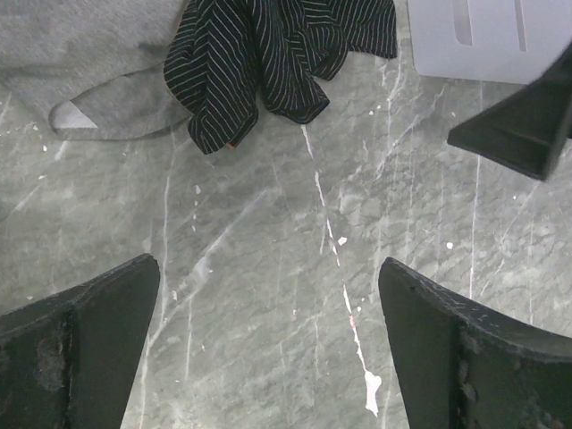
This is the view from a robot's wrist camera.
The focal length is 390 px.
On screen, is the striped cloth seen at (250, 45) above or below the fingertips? above
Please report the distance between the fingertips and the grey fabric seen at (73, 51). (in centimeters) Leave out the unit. 22.8
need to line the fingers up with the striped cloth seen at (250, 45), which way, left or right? left
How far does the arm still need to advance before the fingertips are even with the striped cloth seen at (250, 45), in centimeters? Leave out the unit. 17.6
